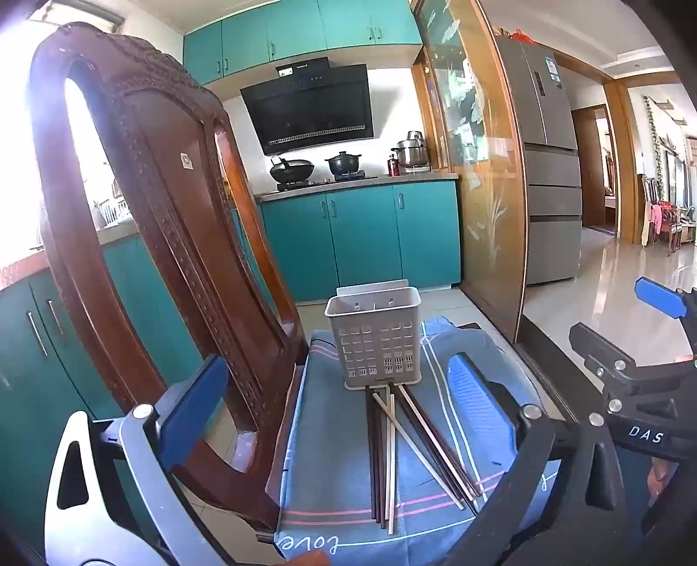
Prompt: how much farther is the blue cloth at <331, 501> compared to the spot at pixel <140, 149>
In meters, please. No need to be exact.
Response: 0.05 m

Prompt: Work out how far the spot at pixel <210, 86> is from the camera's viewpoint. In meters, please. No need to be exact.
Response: 1.45 m

